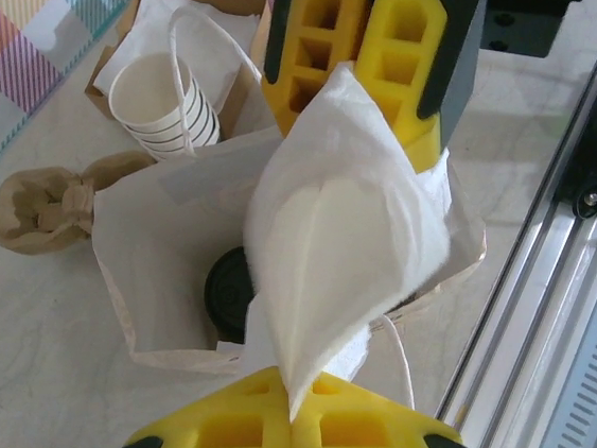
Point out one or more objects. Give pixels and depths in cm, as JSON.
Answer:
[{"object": "white napkin", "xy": [347, 254], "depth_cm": 7.0}]

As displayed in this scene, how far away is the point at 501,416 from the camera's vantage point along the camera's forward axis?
1.391ft

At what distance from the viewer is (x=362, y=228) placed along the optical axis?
69 mm

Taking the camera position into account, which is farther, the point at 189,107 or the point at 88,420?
the point at 88,420

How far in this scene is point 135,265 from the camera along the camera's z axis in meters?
0.29

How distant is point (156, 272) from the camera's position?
12.49 inches

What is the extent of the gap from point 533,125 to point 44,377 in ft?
2.27

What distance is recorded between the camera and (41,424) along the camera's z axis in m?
0.47

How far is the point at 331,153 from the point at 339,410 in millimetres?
45

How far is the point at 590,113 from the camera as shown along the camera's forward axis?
530mm

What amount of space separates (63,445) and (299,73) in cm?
53.0

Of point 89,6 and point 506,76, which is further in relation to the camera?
point 89,6

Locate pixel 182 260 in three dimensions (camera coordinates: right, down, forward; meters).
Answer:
(-0.105, 0.033, 0.374)

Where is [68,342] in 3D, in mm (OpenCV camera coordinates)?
(-289, 148, 508)

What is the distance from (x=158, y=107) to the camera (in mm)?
469

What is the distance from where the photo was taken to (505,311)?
1.512 ft

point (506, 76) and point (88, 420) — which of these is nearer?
point (88, 420)

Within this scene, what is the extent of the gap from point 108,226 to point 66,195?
11.41 inches
